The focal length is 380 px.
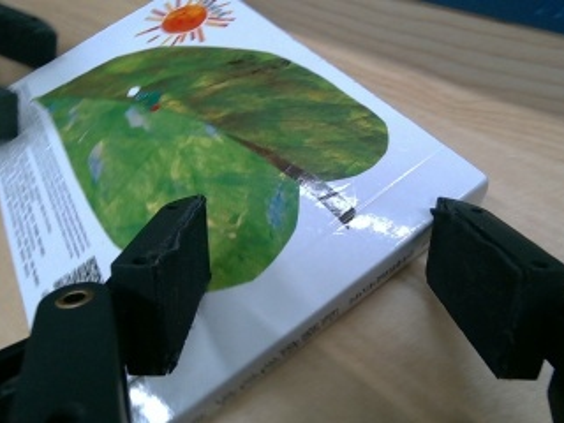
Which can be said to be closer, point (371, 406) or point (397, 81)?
point (371, 406)

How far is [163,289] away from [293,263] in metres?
0.03

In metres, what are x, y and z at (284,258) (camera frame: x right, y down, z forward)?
(0.001, 0.011, 0.093)

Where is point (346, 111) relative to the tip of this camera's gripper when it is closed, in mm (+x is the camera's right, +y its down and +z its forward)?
(10, -37, 6)

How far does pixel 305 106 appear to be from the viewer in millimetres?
125

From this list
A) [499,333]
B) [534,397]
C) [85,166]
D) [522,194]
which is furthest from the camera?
[85,166]

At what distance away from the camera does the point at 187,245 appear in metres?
0.08

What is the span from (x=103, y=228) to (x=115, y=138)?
0.04 meters

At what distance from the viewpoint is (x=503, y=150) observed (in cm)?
12.4

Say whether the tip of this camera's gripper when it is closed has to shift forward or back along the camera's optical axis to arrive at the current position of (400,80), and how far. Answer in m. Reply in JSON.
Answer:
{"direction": "forward", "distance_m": 0.036}

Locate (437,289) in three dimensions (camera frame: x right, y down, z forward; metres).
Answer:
(0.036, 0.018, 0.088)

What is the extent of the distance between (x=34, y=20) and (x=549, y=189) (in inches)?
8.87

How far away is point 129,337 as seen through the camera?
0.222ft

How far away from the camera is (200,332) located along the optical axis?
8.8 centimetres

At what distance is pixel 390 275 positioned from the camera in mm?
97

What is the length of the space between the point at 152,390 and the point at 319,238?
0.165 feet

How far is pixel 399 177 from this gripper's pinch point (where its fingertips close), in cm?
2.9

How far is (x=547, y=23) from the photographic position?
5.61 inches

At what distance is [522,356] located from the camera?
66 millimetres

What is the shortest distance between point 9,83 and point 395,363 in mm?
230

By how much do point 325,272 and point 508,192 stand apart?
6.9 centimetres

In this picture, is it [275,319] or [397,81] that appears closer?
[275,319]

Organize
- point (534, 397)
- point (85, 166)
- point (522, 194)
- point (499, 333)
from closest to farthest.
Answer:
point (499, 333) < point (534, 397) < point (522, 194) < point (85, 166)

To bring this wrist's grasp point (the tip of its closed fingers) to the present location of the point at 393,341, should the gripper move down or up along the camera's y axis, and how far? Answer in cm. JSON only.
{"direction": "down", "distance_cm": 2.9}

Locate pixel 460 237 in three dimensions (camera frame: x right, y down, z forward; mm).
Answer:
(37, 5, 79)

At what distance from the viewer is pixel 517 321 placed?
6.4 cm

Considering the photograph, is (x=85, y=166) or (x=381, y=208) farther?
(x=85, y=166)
